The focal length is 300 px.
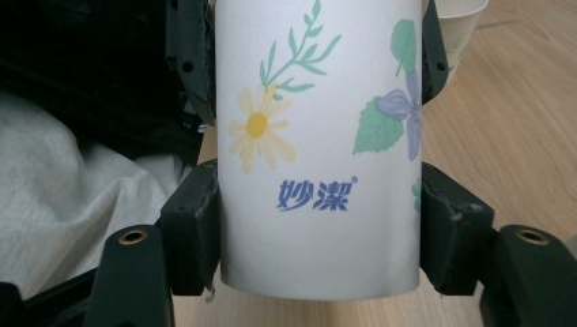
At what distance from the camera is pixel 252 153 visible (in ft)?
0.214

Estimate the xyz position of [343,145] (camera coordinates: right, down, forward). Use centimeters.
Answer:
(1.2, -0.4, 6.2)

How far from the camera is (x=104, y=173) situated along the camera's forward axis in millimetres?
277

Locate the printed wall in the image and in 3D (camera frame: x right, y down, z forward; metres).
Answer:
[316, 157], at (0.006, -0.001, 0.062)

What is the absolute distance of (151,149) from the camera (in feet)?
1.112

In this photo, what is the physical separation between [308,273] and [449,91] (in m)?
0.313

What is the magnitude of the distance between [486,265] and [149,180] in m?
0.268

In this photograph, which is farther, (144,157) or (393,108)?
(144,157)

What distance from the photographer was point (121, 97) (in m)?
0.305

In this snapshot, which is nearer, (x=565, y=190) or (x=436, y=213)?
(x=436, y=213)

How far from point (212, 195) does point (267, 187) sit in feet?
0.050

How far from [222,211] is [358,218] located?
0.033m

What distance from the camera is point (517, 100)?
0.937ft

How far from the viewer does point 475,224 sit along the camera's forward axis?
0.206 feet

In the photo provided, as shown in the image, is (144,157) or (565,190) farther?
(144,157)

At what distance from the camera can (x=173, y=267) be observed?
0.065 metres

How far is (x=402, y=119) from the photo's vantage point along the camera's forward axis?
0.066 meters

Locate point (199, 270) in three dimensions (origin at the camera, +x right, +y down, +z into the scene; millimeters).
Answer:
(-19, 24, 65)
